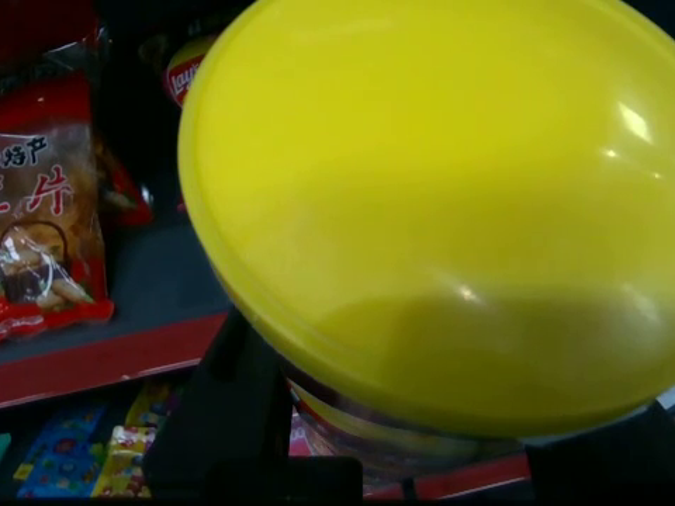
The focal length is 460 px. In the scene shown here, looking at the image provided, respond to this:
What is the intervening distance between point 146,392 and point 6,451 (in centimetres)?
26.1

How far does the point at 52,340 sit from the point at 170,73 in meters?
0.288

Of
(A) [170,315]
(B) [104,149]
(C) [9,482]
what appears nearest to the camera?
(A) [170,315]

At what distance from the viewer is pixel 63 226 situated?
433mm

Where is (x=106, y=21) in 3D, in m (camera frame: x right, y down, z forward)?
(-0.258, -0.259, 0.525)

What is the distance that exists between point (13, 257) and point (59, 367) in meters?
0.110

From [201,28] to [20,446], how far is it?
0.788m

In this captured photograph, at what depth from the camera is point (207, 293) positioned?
0.404 m

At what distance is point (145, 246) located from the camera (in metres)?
0.490

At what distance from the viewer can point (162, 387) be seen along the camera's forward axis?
83.0 centimetres

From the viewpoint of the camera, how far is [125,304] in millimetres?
422

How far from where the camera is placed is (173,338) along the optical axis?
0.385 metres

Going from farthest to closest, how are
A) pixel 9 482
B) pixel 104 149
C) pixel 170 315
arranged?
pixel 9 482, pixel 104 149, pixel 170 315

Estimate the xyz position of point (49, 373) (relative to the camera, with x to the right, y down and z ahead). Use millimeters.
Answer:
(-249, 105, 405)

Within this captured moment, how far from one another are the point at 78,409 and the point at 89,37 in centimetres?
63.9

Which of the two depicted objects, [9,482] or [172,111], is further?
[9,482]

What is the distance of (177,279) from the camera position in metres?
0.432

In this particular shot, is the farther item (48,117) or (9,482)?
(9,482)

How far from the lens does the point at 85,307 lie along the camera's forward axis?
1.346 ft

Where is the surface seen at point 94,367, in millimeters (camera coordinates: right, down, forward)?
(-207, 98, 398)

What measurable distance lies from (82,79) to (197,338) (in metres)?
0.320

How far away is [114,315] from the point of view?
414mm
